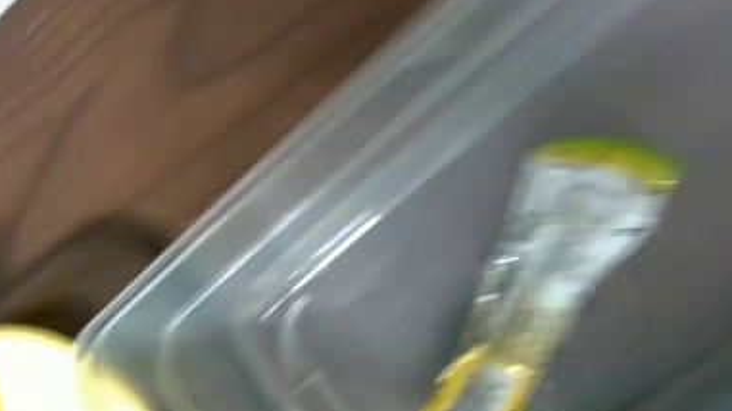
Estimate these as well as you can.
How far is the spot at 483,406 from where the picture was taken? approximately 20.6 cm
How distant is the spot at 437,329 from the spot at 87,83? approximately 19.9 cm
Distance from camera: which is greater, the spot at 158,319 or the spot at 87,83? the spot at 87,83
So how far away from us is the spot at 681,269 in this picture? approximately 22.1 cm
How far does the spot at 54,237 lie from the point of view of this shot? approximately 29.3 cm
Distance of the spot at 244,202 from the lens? approximately 17.0 cm
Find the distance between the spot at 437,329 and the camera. approximately 24.1 cm
